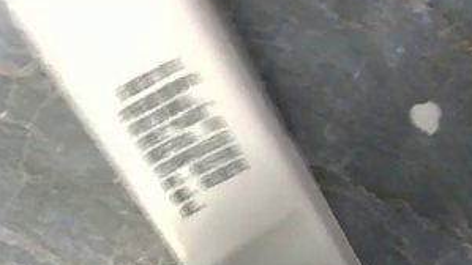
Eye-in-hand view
Width-wise, the printed label at (190, 153) comes in at 16 mm.
Taking depth into account, the white printed strip at (111, 8) and the printed label at (190, 153) are 28 mm apart.
At full length, the printed label at (190, 153) measures close to 24 mm.
